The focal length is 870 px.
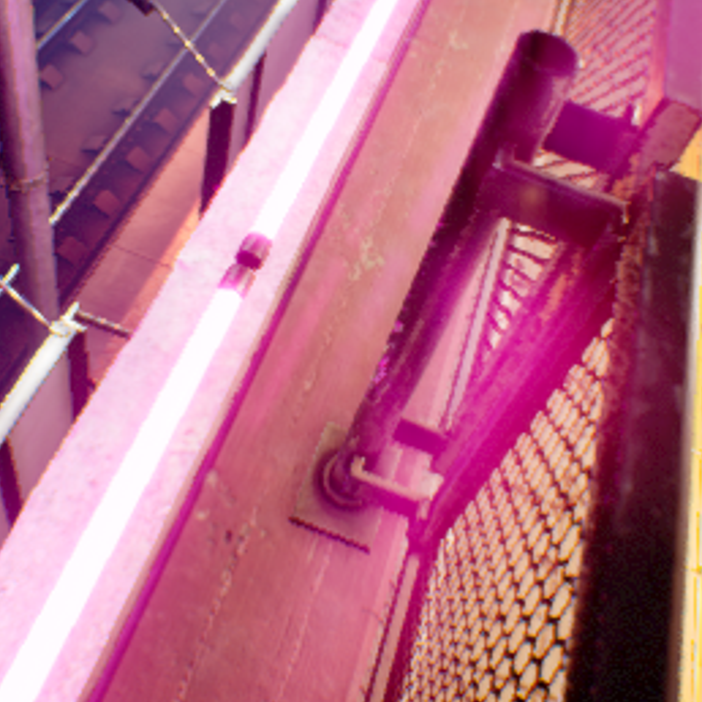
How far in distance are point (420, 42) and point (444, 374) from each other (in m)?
1.42

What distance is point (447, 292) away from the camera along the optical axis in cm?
140

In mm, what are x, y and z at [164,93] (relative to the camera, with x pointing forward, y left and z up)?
(14134, 3091, 4331)

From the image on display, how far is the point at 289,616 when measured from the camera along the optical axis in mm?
1944

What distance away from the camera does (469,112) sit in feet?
9.68

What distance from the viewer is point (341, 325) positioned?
7.77 feet

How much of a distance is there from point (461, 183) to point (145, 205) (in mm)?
10765

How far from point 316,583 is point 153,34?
48.9ft

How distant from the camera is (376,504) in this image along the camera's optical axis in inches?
76.3

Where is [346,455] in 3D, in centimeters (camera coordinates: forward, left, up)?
(193, 1, -22)

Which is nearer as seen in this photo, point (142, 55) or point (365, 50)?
point (365, 50)

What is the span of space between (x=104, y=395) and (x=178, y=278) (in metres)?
0.55

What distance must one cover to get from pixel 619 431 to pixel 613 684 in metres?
0.23

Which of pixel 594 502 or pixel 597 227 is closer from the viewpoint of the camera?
pixel 594 502

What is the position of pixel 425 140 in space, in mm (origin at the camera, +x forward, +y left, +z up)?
(2832, -251, 714)

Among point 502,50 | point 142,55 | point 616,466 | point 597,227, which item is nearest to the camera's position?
point 616,466

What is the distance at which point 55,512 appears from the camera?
9.00 ft

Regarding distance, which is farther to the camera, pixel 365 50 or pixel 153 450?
pixel 365 50

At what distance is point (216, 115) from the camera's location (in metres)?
4.73

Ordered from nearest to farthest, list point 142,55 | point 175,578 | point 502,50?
point 175,578 < point 502,50 < point 142,55

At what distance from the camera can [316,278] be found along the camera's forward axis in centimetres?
243

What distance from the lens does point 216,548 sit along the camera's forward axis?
1.99 metres

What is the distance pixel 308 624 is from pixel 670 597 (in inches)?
51.3
